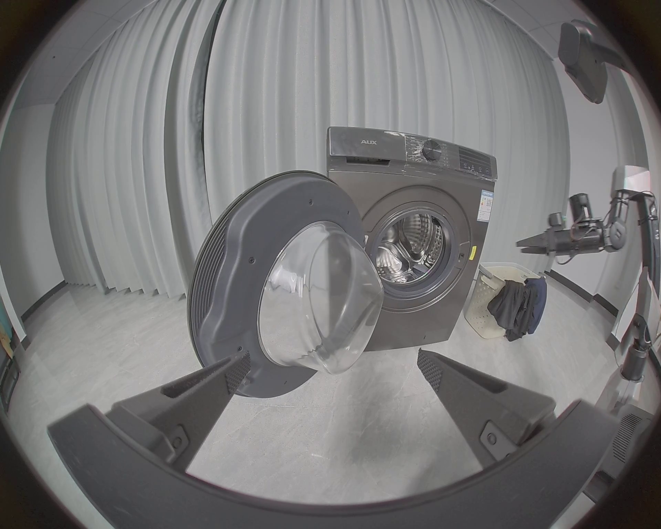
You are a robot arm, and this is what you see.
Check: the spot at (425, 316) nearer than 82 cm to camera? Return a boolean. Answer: true
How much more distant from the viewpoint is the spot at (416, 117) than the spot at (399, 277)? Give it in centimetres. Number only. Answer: 11.7
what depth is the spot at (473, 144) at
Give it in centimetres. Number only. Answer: 82.0
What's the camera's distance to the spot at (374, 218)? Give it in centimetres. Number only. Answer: 50.8
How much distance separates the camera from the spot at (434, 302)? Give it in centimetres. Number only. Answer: 62.1
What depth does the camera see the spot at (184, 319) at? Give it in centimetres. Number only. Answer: 87.6
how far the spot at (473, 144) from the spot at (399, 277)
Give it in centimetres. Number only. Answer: 106.3
